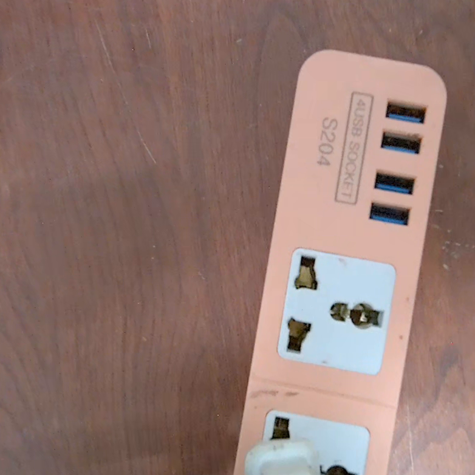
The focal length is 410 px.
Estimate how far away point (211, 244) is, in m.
0.169
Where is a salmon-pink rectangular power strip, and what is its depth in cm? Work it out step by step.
Position in the image: (367, 105)
Edge pixels: (265, 281), (413, 305)
Apparent size = sqrt((413 - 265)**2 + (305 - 281)**2) = 150 px
Real size ~ 5.9 cm
Depth = focal length * real size / apparent size = 410 * 5.9 / 150 = 16.1 cm
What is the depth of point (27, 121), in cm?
17.5
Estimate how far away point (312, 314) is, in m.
0.161
